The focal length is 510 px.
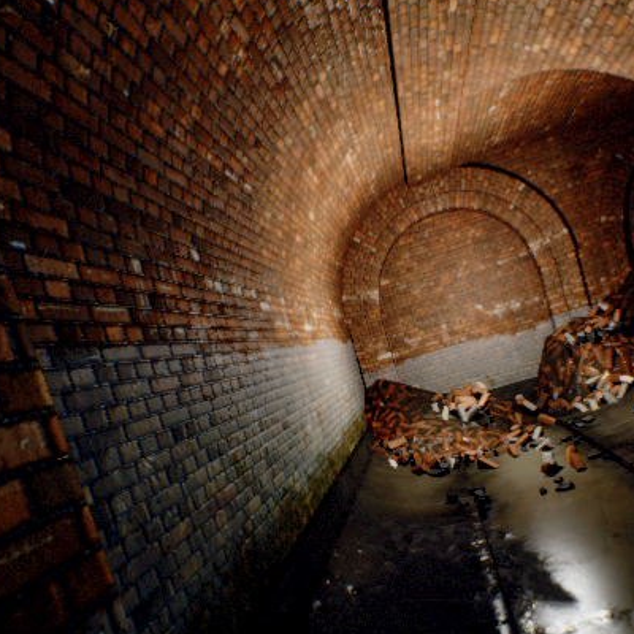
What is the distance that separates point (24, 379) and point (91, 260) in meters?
1.66

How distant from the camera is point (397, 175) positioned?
361 inches

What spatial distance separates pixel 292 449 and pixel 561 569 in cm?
245

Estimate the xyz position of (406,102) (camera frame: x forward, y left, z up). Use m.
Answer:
(6.40, -1.12, 2.53)

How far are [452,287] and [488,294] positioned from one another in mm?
733

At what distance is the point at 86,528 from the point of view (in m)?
1.01

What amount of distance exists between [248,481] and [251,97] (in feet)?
9.71

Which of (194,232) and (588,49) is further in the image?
(588,49)

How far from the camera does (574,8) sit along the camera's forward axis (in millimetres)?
4823

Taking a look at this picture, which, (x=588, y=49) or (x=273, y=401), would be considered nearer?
(x=273, y=401)

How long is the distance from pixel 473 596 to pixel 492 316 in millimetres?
7304

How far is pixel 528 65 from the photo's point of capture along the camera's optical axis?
19.5 feet

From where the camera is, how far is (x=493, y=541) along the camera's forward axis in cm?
426

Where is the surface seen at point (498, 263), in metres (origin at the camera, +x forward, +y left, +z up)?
(9.85, -3.62, 1.02)

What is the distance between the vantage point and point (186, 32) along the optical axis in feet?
11.1

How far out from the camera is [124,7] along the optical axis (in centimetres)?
287

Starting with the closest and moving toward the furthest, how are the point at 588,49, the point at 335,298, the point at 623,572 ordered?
the point at 623,572
the point at 588,49
the point at 335,298

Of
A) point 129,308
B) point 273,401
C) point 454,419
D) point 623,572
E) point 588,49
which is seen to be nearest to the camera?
point 129,308

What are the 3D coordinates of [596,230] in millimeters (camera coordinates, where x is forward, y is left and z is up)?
(9164, -5255, 1599)

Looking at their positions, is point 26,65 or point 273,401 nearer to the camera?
point 26,65

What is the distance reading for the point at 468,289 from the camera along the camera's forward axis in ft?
32.6

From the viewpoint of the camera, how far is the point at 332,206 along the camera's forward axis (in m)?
7.73

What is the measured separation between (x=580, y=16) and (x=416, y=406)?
599 centimetres
